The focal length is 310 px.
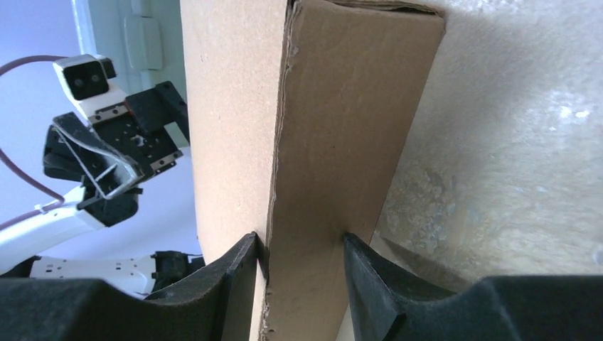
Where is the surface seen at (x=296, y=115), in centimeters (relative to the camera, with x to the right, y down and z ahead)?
(-0.3, -1.9, 9.9)

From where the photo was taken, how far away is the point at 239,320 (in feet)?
0.329

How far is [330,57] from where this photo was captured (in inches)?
3.68

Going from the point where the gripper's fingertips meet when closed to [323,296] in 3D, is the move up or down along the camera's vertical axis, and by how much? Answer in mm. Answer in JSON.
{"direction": "down", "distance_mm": 38}

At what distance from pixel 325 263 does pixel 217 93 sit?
0.360 feet

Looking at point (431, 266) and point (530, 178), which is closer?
point (530, 178)

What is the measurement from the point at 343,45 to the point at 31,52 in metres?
0.912

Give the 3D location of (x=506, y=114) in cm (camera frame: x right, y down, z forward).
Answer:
(5.9, -1.8, 9.1)

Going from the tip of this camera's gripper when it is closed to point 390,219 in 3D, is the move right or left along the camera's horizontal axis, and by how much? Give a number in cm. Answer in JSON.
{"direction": "right", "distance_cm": 4.1}

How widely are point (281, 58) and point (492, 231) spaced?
0.086 metres

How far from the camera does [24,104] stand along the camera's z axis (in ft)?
2.344

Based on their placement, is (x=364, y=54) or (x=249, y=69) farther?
(x=249, y=69)

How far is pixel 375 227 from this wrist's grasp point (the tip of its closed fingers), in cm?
3.7

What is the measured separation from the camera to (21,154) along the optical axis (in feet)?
2.417

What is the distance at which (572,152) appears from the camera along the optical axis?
0.077 m

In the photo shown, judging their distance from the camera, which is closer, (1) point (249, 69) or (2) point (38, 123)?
(1) point (249, 69)

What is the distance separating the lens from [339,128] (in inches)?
4.32

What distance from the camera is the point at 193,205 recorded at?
0.948 m

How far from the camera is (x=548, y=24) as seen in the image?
0.078 m

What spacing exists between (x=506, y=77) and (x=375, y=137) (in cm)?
4.7

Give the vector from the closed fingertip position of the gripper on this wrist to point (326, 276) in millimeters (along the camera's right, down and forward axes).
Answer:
(12, 25, 6)

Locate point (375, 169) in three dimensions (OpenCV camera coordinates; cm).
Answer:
(2.9, -0.2, 13.1)

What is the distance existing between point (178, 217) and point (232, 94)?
889 mm

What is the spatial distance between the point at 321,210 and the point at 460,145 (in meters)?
0.058

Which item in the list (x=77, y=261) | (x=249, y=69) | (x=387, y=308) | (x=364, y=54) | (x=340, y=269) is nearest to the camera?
(x=387, y=308)

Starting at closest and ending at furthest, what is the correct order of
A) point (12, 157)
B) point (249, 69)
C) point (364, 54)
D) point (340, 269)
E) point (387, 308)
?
point (387, 308) < point (364, 54) < point (249, 69) < point (340, 269) < point (12, 157)

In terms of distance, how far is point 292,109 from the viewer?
0.098 meters
